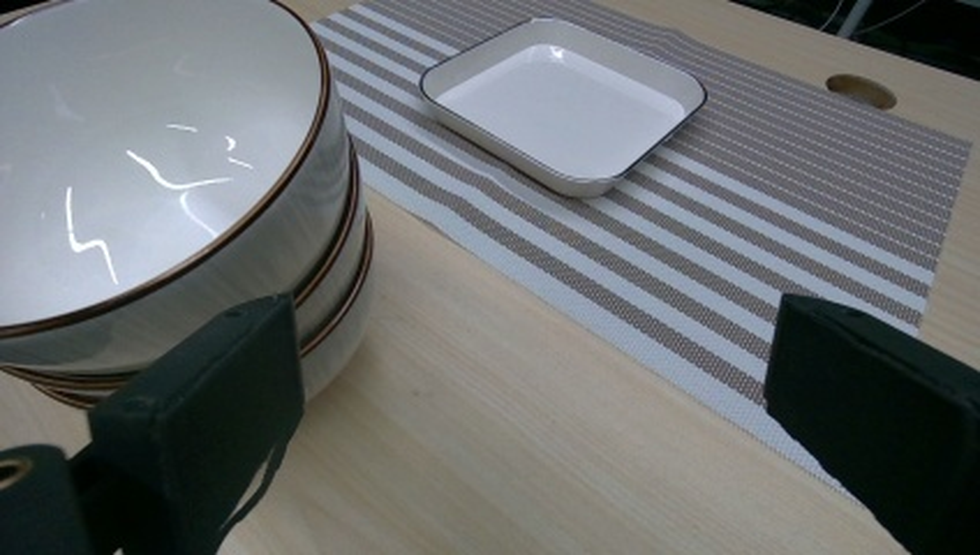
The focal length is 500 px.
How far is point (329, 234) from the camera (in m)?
0.14
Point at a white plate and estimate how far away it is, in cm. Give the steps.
Position in the image: (555, 98)
Opposite edges: (462, 52), (653, 147)
Size in the image = √((653 - 462)² + (147 - 52)²) = 213 px
Physical size ≈ 14.6 cm
Depth = focal length × physical size / size in the image = 500 × 14.6 / 213 = 34.3 cm
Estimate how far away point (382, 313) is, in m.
0.23
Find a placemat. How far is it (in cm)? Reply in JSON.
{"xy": [791, 197], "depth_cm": 29.7}
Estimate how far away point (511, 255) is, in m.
0.26
